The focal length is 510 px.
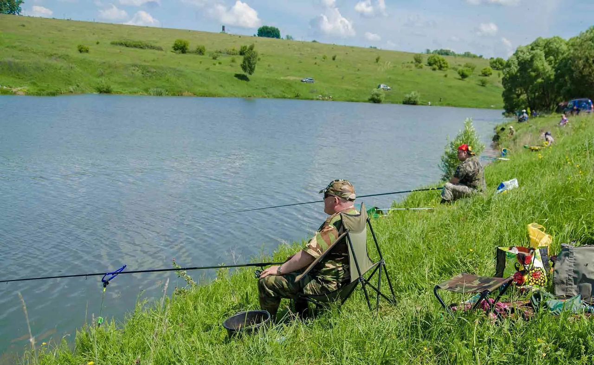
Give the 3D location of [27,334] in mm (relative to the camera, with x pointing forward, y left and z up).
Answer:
(6535, 3433, -1934)

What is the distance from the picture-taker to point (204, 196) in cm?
1411

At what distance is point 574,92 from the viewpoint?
4069 centimetres

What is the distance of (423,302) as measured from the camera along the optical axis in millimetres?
4668

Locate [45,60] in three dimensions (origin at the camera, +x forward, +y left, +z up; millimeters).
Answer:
(63938, 31328, 15215)

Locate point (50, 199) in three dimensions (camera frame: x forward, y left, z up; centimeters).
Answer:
(1290, 619, -42)

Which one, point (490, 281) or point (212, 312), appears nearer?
point (490, 281)

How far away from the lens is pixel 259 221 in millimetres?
11867

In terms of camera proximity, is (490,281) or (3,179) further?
(3,179)

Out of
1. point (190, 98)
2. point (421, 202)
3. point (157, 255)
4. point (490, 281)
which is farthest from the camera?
point (190, 98)

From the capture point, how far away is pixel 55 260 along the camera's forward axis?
353 inches

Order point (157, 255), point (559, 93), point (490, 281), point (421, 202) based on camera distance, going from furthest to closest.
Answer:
point (559, 93)
point (421, 202)
point (157, 255)
point (490, 281)

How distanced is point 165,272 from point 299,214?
15.6 ft

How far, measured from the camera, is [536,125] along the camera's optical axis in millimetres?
27344

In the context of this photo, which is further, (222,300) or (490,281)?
(222,300)

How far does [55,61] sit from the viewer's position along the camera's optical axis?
64500 mm

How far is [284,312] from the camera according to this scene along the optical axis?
555 centimetres

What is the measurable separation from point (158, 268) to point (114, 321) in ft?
9.00

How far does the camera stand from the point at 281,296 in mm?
4922

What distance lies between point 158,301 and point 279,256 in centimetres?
224

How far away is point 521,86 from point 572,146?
131 feet

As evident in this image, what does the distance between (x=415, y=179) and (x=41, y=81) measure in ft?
172

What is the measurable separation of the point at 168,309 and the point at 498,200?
4.91m
